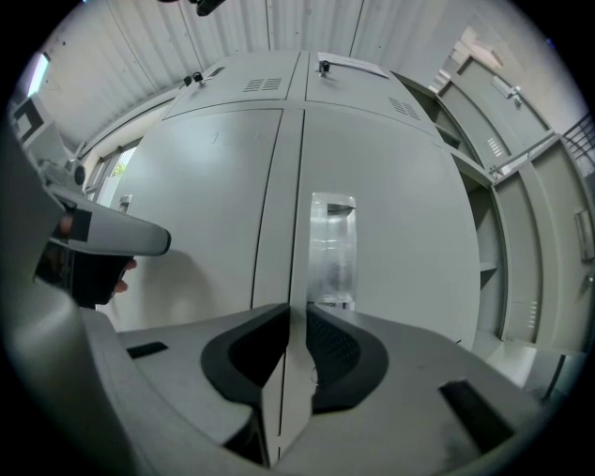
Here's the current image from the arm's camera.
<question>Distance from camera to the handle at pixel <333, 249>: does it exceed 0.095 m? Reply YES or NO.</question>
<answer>YES</answer>
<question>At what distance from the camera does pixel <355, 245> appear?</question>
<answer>0.132 m</answer>
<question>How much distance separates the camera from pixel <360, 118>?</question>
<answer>0.166 m</answer>
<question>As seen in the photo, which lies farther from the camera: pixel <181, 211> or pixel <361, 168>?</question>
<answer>pixel <361, 168></answer>
